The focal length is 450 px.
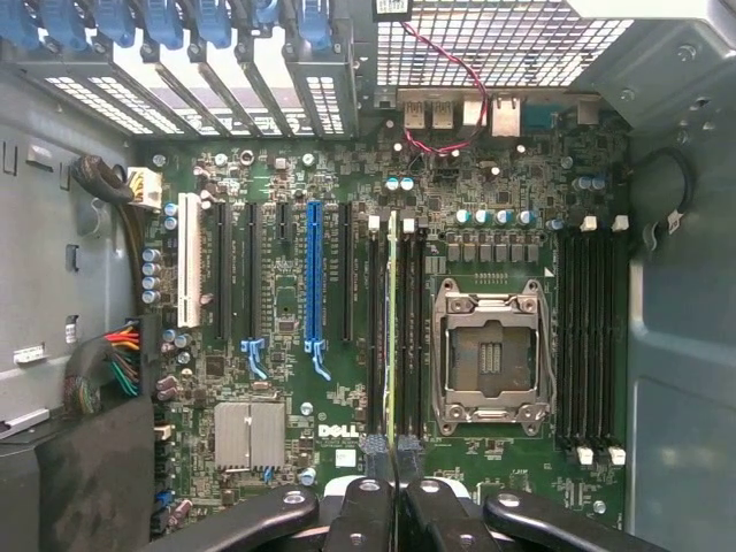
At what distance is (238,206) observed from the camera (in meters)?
0.300

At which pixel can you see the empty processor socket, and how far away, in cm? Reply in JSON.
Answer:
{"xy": [489, 357], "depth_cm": 29.6}

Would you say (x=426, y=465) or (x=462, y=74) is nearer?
(x=462, y=74)

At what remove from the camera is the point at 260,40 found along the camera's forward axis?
0.629ft

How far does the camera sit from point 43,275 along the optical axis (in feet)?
0.727

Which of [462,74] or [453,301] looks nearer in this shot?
[462,74]

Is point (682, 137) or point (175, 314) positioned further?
point (175, 314)

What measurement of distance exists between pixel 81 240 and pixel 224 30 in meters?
0.146

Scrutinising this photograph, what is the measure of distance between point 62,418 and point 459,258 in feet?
0.787

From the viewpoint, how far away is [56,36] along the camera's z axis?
0.608 feet

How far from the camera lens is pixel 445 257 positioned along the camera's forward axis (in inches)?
11.73

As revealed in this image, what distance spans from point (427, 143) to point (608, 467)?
246 mm

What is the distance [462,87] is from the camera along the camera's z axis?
0.864 feet

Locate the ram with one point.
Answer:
(392, 322)

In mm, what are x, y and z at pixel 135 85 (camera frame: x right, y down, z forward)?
(-113, -95, 217)

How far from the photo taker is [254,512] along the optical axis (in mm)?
83

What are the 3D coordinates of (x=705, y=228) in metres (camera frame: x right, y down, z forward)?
(0.175, -0.027, 0.231)

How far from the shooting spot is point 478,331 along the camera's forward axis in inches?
11.62

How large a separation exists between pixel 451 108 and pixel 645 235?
145mm
